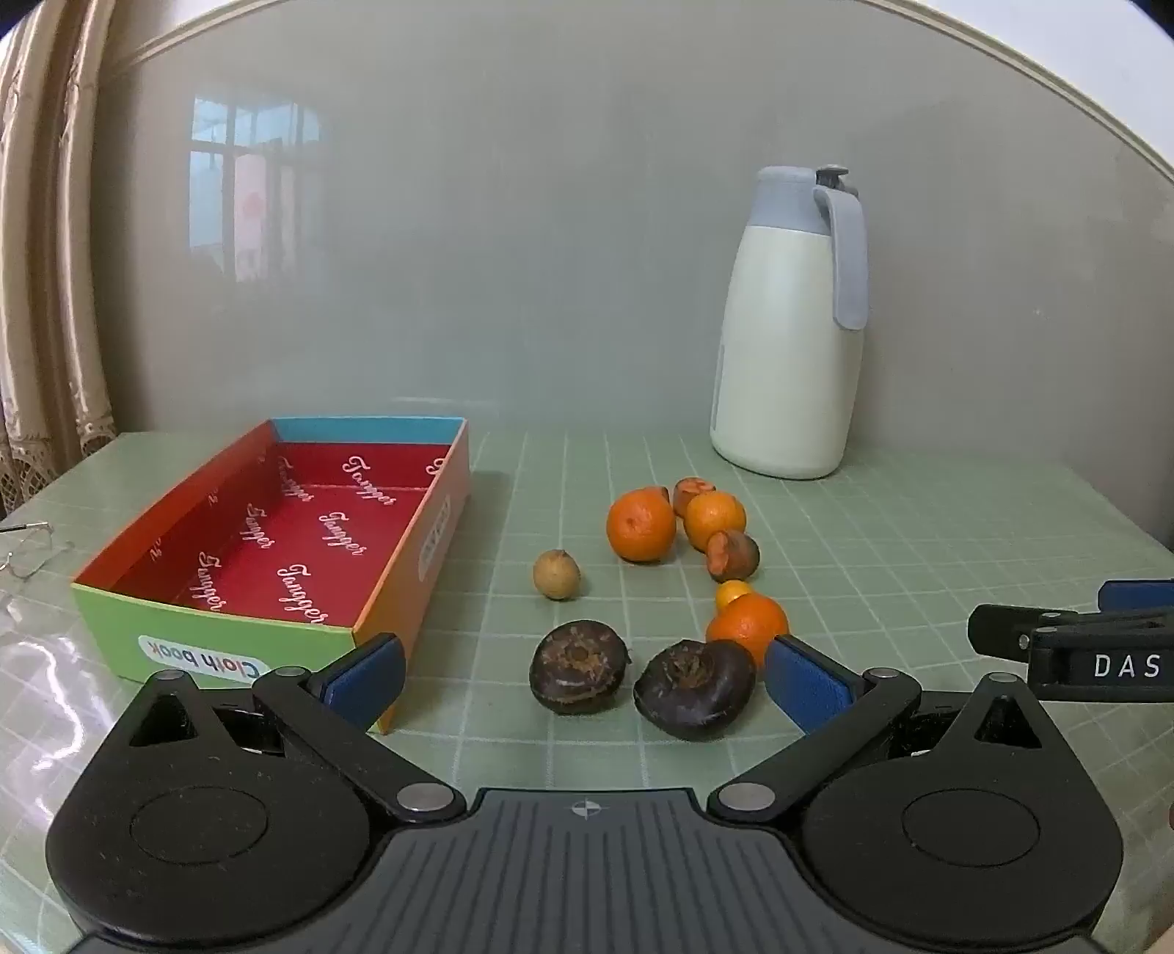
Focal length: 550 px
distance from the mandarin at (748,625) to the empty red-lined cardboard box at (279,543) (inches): 11.3
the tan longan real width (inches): 1.0
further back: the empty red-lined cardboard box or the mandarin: empty red-lined cardboard box
